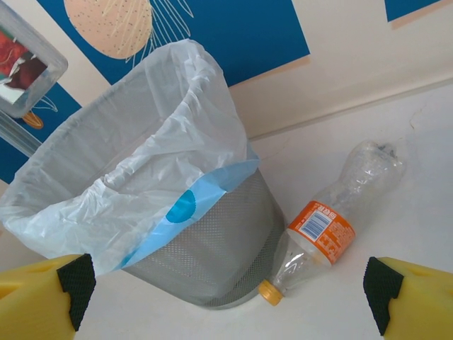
If the camera turned away from the white plastic bag @ 152,173 by mistake, from which edge of the view would the white plastic bag @ 152,173 leave, left or right?
Left
After mirroring the image top-to-bottom, is the white plastic bag @ 152,173 on the left or right side?
Left
